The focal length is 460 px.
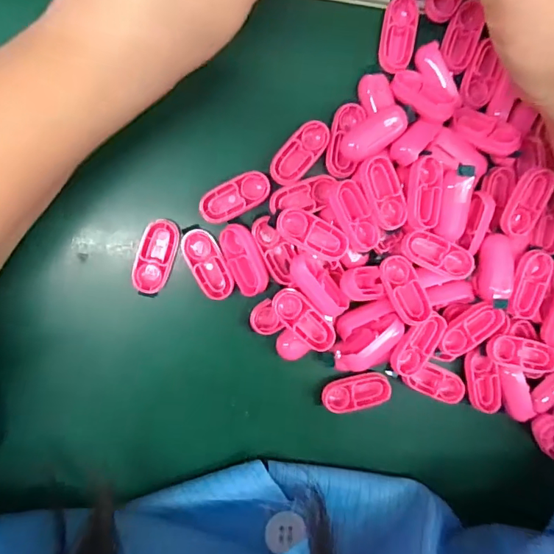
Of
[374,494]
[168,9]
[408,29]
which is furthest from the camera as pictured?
[374,494]

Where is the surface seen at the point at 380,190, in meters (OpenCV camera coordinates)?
(0.048, -0.040, 0.210)

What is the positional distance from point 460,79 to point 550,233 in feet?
0.302

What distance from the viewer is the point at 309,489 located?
227 millimetres

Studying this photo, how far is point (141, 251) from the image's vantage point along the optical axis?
0.208 meters

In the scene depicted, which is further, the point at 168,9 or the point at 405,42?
the point at 405,42

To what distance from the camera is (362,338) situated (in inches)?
8.77

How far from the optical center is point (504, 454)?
261 millimetres

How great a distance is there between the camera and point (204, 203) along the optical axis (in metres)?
0.210

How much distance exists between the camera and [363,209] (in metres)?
0.209

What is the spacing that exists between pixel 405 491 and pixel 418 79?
0.205 metres

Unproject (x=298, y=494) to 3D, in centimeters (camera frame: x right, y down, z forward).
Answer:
(1.1, 10.6, 22.6)

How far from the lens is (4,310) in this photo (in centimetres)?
23.8

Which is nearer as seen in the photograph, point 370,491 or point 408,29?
point 408,29

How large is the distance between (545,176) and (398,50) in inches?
3.63

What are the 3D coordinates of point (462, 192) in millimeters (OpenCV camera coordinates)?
(86, -39, 209)

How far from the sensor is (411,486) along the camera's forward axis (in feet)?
0.776

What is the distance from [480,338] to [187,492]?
0.160 meters

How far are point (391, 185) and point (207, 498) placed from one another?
173 millimetres

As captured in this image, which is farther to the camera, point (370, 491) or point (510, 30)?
point (370, 491)

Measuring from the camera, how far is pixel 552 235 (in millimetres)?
235

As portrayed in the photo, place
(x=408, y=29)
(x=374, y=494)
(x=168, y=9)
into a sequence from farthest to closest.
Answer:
(x=374, y=494) → (x=408, y=29) → (x=168, y=9)

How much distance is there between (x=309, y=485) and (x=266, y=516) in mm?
26
